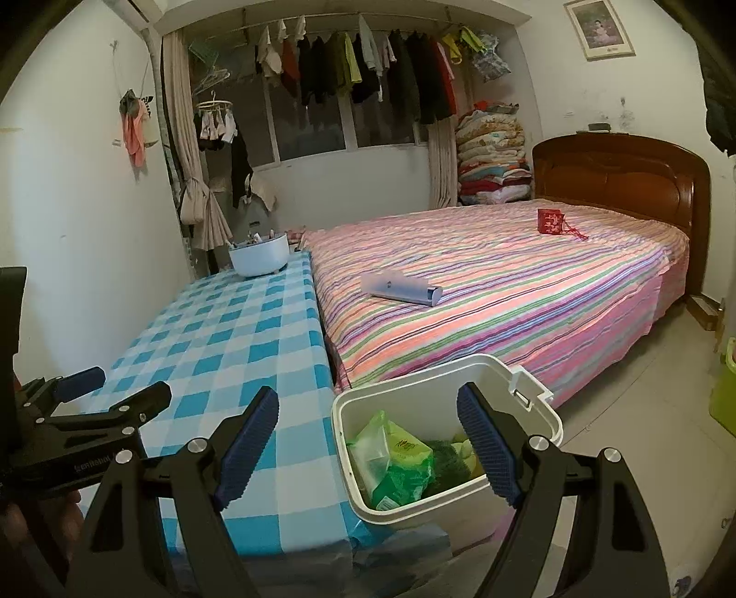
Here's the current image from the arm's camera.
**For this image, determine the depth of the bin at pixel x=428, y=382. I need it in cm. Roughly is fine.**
~35 cm.

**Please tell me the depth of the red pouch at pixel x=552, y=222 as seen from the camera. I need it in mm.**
~879 mm.

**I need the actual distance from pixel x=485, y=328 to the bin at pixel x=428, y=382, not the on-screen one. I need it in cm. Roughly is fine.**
~18 cm.

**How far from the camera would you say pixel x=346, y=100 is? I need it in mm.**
~2344 mm.

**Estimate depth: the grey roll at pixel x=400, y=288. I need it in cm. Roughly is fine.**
~51 cm.

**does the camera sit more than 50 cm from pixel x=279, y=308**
Yes.

